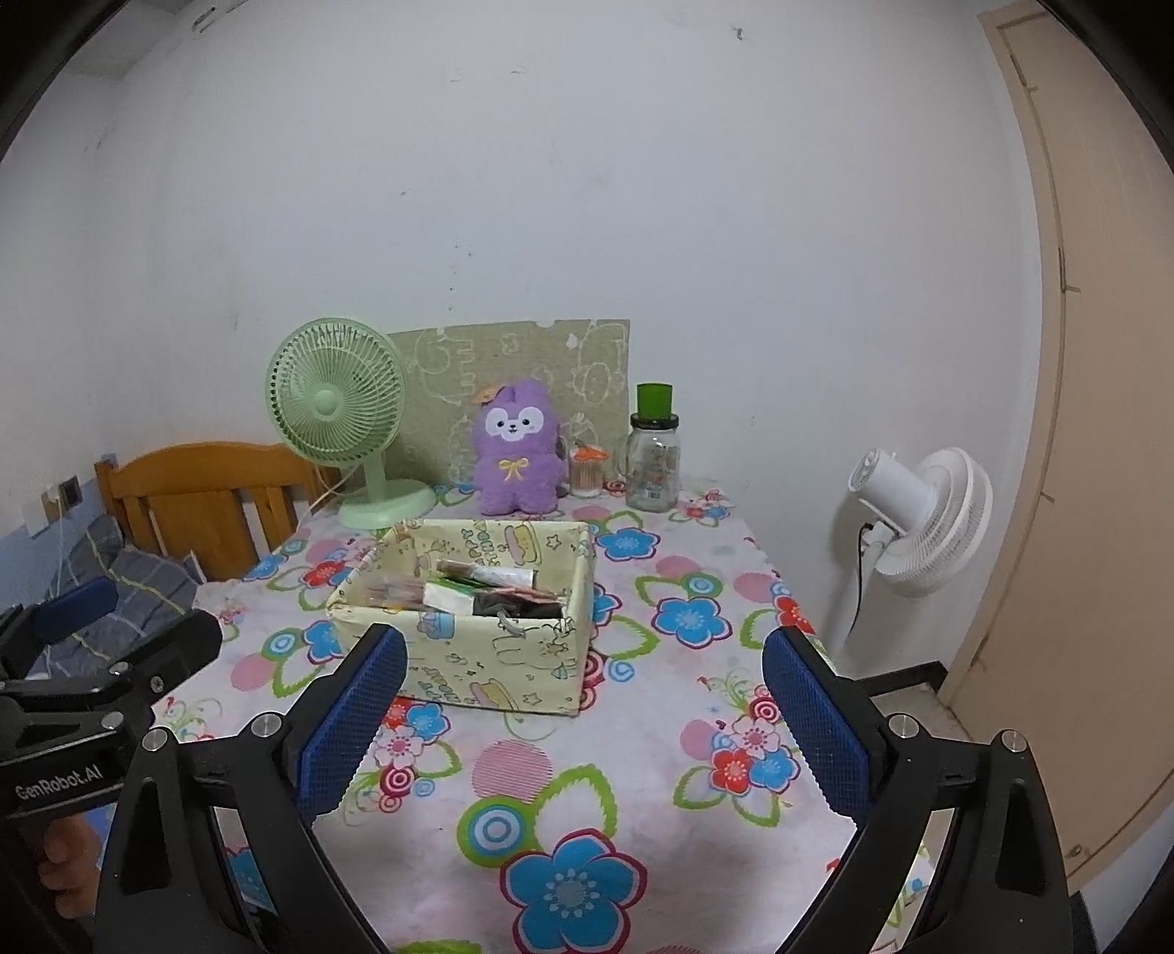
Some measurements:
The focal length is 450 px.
The white fan lies, in relation to the pale yellow cartoon-print fabric basket at (x=462, y=660), on the right side of it in the image.
Looking at the image, the pale yellow cartoon-print fabric basket at (x=462, y=660) is positioned relative to the purple plush toy in this vertical direction: down.
depth from camera, the purple plush toy vs the pale yellow cartoon-print fabric basket at (x=462, y=660): farther
To get the purple plush toy at (x=519, y=472) to the position of the white fan at (x=931, y=508), move it in camera terms 27.2 inches right, 2.1 inches down and 2.1 inches back.
